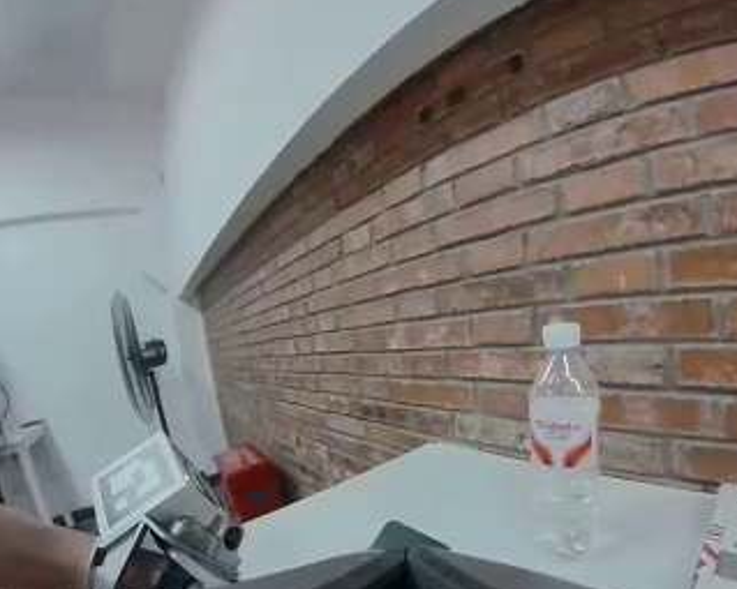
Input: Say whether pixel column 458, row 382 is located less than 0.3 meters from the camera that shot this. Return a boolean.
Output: False
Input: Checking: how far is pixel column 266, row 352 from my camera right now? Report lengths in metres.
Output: 1.425
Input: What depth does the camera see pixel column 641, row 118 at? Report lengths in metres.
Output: 0.354
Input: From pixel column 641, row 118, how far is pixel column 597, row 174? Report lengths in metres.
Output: 0.091
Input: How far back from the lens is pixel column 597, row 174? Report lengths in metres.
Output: 0.405
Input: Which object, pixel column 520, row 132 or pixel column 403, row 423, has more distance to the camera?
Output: pixel column 403, row 423
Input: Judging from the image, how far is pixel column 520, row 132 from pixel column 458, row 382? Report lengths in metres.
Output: 0.425
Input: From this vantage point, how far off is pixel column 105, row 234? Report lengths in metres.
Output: 2.348
